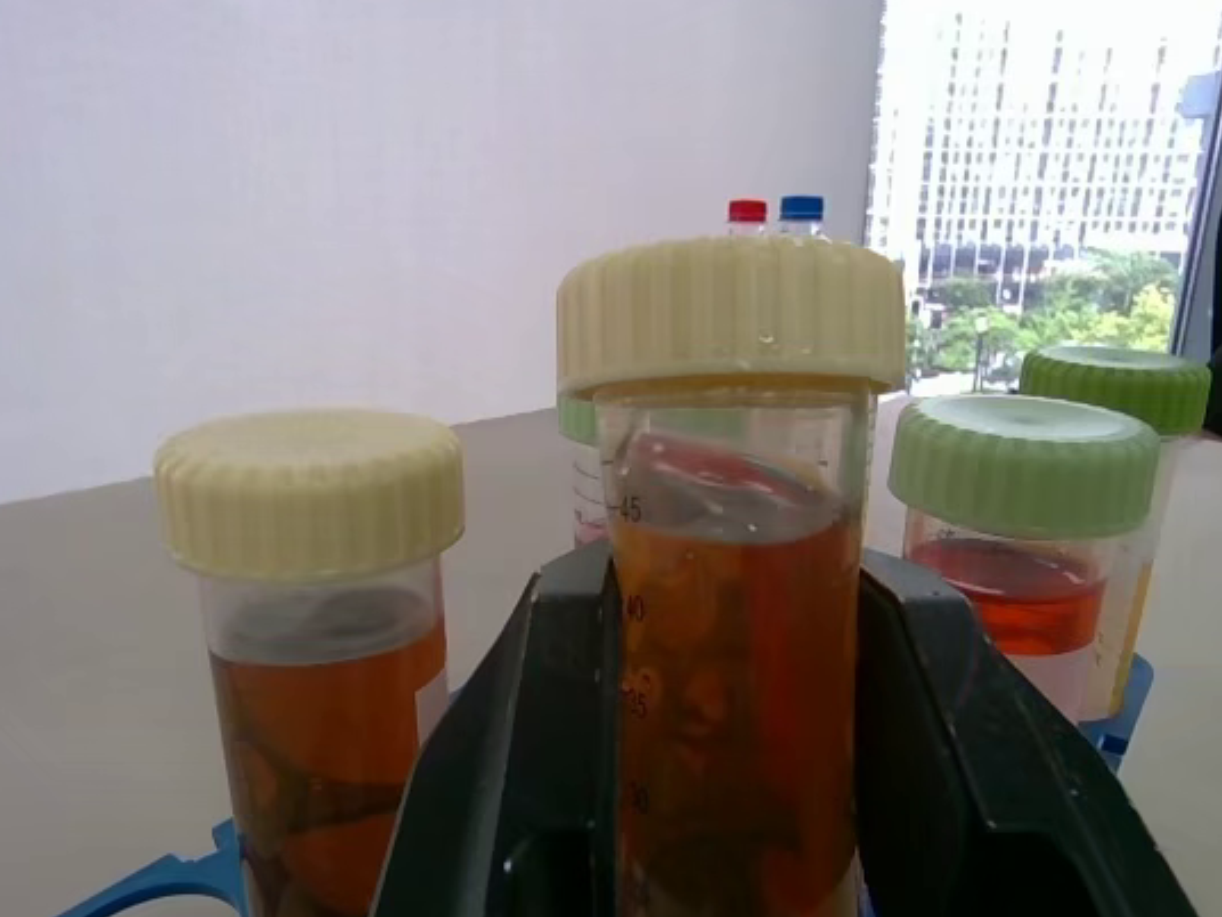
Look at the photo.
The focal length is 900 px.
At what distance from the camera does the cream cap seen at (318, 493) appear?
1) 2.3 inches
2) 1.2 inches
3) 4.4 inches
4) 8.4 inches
3
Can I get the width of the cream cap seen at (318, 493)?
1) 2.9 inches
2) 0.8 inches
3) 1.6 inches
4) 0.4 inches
3
